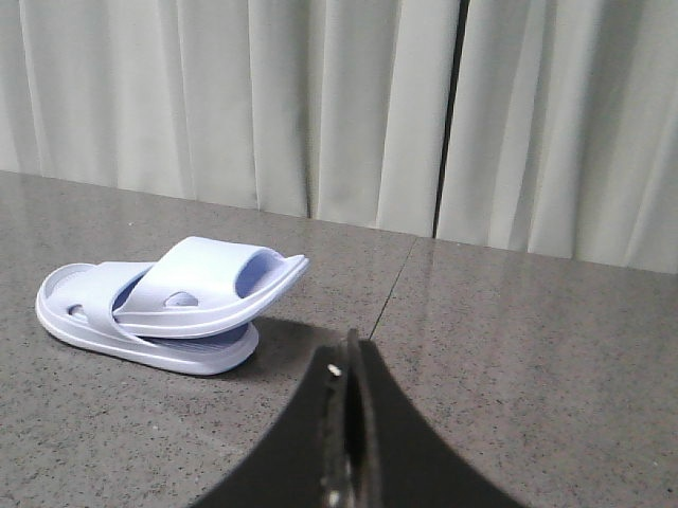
Between pixel <557, 32> and pixel <195, 485>, the one that comes first in depth is pixel <195, 485>.
The camera's distance to pixel <316, 260> is greater than its distance to pixel <137, 493> by 35.0 centimetres.
In this image, the depth of pixel <476, 80> is roughly 68.7 centimetres.
The camera is separated from pixel <408, 436> by 7.7 centimetres.
The segment joining pixel <514, 473> and pixel <408, 436> has a length of 33.8 centimetres.
Measured from the camera, pixel <514, 473> is 36.6 centimetres away.
